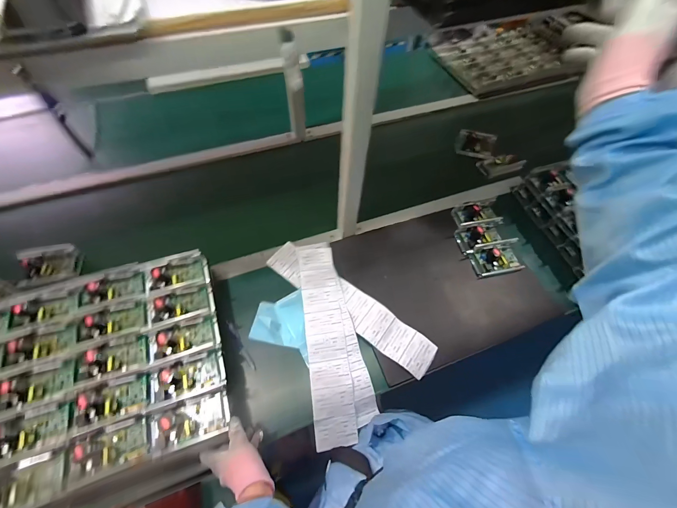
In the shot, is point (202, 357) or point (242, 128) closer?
point (202, 357)

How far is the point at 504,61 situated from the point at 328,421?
1559 mm

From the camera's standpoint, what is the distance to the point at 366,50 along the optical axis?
1.363ft

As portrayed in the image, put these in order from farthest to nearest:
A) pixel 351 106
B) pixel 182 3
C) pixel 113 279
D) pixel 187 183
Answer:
pixel 187 183 → pixel 113 279 → pixel 351 106 → pixel 182 3

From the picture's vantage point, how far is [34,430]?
52.1 centimetres

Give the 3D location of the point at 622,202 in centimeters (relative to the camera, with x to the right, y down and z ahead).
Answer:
(28.5, -5.2, 29.3)

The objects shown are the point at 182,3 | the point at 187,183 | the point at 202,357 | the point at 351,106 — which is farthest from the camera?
the point at 187,183

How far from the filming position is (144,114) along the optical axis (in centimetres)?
121.7

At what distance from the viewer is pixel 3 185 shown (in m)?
1.140

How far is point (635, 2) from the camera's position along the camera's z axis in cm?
29.1

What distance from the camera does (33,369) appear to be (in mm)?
561

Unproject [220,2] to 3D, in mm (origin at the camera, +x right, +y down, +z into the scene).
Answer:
(-156, -332, 385)

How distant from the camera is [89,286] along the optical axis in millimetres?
609

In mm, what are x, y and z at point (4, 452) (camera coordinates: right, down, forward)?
(-572, 340, 499)

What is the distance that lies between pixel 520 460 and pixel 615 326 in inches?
5.68

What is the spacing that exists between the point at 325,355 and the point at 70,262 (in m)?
0.721

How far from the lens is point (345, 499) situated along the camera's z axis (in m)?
0.413

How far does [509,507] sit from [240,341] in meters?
0.619

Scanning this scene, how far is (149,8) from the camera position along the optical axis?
0.347 metres

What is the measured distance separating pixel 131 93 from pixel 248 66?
0.469 metres

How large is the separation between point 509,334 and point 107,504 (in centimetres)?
86.0

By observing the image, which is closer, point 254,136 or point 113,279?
point 113,279

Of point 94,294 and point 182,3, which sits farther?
point 94,294
